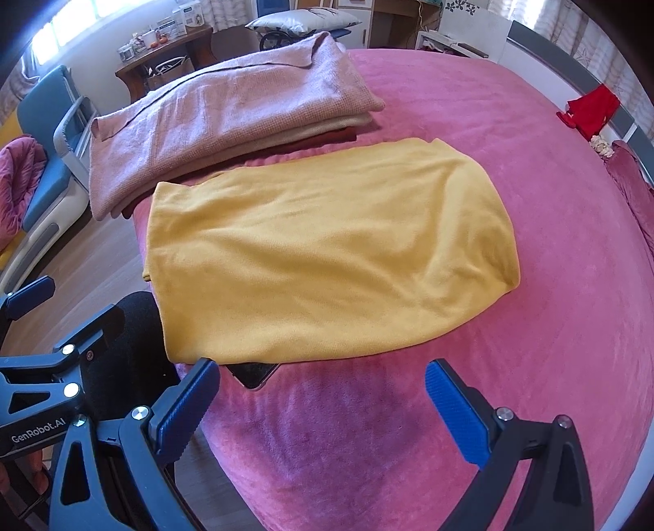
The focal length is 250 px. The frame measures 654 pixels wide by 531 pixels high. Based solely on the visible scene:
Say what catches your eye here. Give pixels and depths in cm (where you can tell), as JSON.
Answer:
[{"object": "folded yellow garment", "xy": [327, 253], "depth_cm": 22.7}, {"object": "pink bedspread", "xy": [552, 204]}, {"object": "dark phone", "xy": [254, 372], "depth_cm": 21.6}]

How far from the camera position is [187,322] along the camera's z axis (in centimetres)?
21.2

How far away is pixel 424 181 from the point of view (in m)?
0.26

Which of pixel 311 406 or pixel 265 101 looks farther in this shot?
pixel 265 101

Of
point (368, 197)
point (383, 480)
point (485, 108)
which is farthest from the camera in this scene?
point (485, 108)

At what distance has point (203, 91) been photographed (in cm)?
26.6

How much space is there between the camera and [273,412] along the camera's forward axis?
20.4cm

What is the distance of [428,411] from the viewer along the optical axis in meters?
0.20

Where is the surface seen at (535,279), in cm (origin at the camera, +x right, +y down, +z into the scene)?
(27.3, -0.9, 24.2)

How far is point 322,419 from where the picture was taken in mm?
202

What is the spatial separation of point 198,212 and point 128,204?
19.7cm

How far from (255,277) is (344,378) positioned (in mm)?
121

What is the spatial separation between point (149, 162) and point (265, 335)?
290 millimetres

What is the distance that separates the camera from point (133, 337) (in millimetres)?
213

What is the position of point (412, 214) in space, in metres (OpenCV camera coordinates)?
(0.093, -0.074, 0.245)

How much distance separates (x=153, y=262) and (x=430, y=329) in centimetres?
27.5

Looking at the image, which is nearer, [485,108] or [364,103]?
[364,103]

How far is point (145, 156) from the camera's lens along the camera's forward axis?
26.1cm
